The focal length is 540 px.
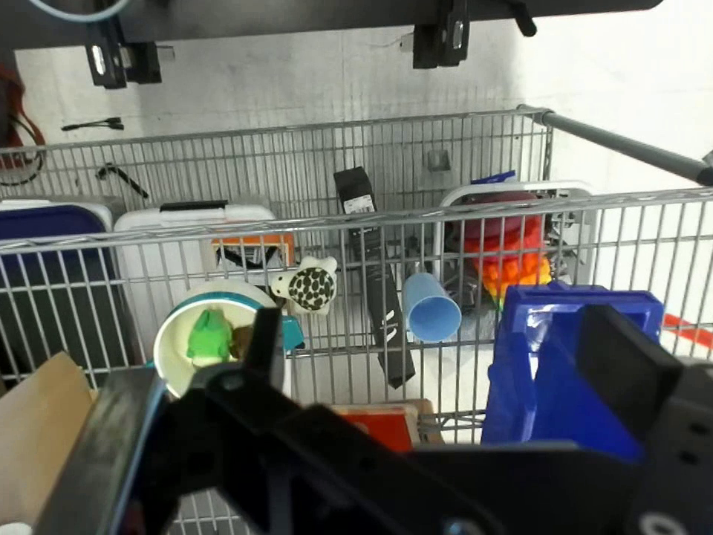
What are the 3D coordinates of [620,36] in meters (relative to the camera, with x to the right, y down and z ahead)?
(0.573, -0.502, 1.209)

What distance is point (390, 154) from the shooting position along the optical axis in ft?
4.047

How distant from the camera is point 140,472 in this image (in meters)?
0.089

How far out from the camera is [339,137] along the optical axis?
3.995ft

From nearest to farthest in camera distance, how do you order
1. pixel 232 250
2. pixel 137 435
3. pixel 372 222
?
pixel 137 435, pixel 372 222, pixel 232 250

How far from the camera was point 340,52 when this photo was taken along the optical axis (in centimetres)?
118.4

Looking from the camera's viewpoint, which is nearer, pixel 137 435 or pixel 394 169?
pixel 137 435

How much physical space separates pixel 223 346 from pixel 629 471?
0.503 m

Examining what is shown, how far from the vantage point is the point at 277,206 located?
1.267 meters

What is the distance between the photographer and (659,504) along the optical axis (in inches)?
2.87

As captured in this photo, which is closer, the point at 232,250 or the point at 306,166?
the point at 232,250

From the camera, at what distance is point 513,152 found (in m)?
1.249

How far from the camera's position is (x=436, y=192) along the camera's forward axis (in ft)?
4.082

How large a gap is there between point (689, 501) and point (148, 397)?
9.1 centimetres

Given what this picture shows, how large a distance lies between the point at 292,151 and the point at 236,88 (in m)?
0.186

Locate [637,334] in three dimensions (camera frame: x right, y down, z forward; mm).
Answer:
(70, 17, 139)

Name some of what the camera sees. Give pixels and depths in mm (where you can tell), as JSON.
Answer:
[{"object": "container", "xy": [514, 402], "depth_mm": 506}, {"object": "wire shelf", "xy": [321, 222]}, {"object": "cup", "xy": [431, 308], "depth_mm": 539}]

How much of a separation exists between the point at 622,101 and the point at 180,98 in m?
0.998
